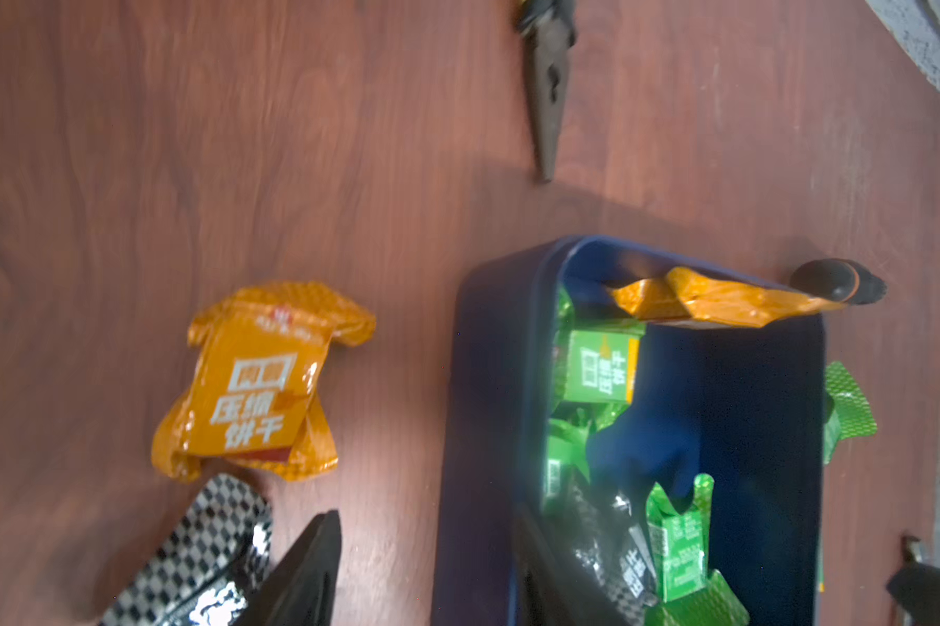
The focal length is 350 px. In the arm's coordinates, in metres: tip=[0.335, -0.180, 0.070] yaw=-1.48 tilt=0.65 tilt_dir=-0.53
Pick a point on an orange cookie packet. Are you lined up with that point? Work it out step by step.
Orange cookie packet: pixel (247, 416)
Where the gripper would land if lowered straight down: (377, 457)
Gap right in the image ≈ -0.046 m
Gap up in the image ≈ 0.024 m
Image right, in the arm's axes = (cos(yaw), sin(yaw)) = (cos(-1.48), sin(-1.48)) = (0.091, -0.996)
Image up, in the arm's axes = (-sin(yaw), cos(yaw)) = (0.996, 0.091)
Move = gap right × image right + gap up × image up = -0.046 × (0.091, -0.996) + 0.024 × (0.996, 0.091) = (0.020, 0.048) m
New position = tip + move = (0.335, -0.180) + (0.020, 0.048) = (0.355, -0.132) m
Distance to move = √(0.020² + 0.048²) = 0.052 m
Lined up (within 0.02 m)? 0.052 ≥ 0.02, so no
